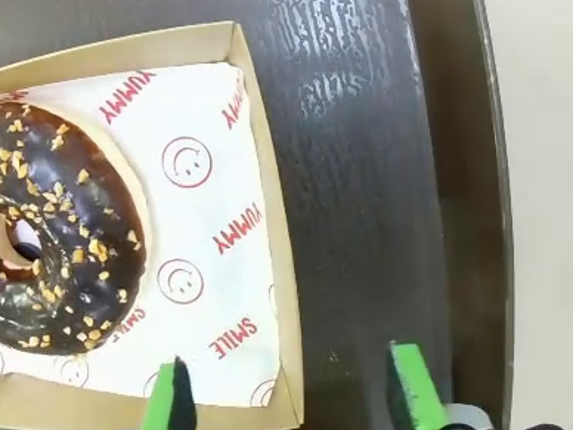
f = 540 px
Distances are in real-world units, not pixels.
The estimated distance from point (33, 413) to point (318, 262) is 0.126 m.
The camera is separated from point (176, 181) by 0.152 m.
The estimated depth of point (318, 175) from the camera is 0.191 m.
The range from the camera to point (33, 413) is 0.182 m.
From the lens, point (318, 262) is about 0.199 m away.
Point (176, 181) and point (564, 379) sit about 0.465 m from each other.
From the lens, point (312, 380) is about 0.212 m away.
